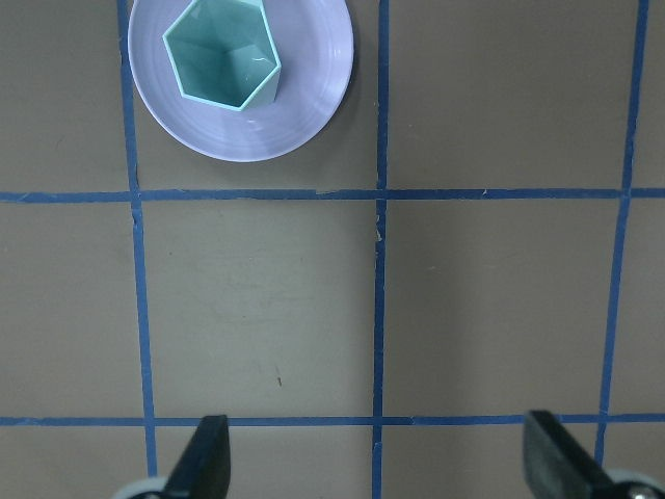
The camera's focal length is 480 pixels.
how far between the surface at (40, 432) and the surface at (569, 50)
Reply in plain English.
My estimate is 26.3 in.
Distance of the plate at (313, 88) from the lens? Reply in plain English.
Approximately 18.0 in.
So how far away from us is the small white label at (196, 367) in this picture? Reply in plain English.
I don't see the small white label anywhere in the frame.
